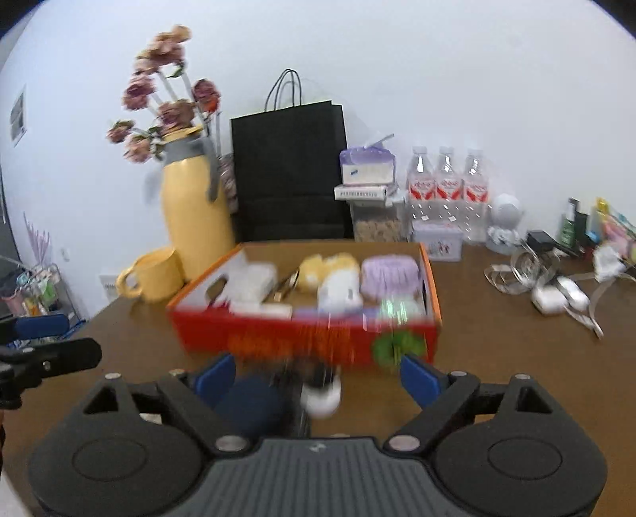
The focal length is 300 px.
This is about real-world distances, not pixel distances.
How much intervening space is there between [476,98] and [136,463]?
73.7 cm

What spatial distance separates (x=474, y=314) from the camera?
384 millimetres

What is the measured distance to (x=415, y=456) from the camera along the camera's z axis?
0.172 feet

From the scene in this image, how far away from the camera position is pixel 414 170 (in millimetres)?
590

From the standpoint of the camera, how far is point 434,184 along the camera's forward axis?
577 millimetres

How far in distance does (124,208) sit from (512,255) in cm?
123.4

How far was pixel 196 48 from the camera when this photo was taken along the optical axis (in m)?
0.570

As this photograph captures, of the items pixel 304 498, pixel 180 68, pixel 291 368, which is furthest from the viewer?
pixel 180 68

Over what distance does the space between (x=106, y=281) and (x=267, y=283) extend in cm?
113.5

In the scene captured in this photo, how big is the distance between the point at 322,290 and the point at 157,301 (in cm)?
33.7

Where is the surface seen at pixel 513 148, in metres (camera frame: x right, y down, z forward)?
(0.440, -0.313, 0.512)

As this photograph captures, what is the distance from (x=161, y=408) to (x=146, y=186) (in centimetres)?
100.2

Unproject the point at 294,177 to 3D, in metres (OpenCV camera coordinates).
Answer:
(-0.053, -0.230, 0.591)

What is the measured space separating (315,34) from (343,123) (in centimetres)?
25.8

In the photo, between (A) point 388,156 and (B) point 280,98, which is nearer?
(A) point 388,156

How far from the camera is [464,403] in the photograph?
0.073 meters

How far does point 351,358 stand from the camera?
12.08 inches

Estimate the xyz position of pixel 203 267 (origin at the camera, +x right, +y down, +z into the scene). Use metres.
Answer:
(-0.231, -0.039, 0.560)

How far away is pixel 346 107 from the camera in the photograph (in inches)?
22.94

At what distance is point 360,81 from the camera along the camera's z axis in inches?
21.37

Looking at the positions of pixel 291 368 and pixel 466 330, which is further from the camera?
pixel 466 330

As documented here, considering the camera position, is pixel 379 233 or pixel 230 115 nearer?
pixel 379 233

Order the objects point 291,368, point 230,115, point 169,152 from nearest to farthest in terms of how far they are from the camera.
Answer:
point 291,368, point 169,152, point 230,115
